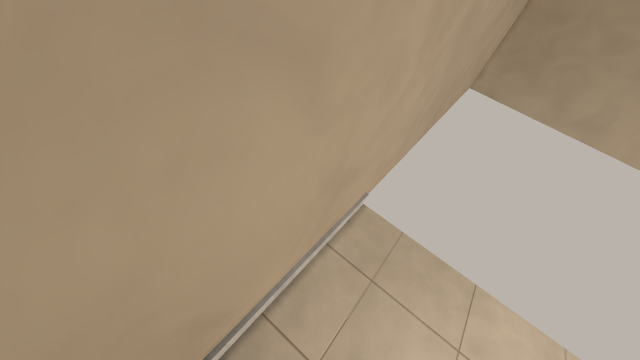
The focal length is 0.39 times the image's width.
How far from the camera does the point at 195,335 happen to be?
25.17 inches

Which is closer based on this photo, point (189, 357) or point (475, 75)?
point (189, 357)

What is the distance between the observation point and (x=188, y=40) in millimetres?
215

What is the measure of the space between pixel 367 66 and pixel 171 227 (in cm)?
45.0

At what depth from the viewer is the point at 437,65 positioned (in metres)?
1.072

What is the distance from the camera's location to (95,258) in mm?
268

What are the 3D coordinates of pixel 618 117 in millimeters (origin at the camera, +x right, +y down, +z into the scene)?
(3519, -737, 3086)

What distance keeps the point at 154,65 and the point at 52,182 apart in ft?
0.381

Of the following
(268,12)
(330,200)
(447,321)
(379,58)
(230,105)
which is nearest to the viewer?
(268,12)

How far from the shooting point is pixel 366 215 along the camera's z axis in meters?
1.549

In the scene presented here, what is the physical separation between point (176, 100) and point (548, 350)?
178.7 centimetres

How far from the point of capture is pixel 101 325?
33.7 cm

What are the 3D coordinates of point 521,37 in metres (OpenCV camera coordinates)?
(2.515, -1.778, 3.267)

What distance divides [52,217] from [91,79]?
120mm

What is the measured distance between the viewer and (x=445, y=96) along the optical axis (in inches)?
77.53

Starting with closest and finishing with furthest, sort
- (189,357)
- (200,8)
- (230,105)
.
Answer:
1. (200,8)
2. (230,105)
3. (189,357)

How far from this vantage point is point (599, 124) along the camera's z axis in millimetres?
3207

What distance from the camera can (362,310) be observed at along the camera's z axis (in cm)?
114.6

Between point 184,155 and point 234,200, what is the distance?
149 mm

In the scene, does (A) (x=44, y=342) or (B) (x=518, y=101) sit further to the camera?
(B) (x=518, y=101)

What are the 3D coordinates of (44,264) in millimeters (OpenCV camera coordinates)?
(-240, 74, 228)

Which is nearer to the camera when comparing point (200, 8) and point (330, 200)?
point (200, 8)

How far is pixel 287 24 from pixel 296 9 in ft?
0.061
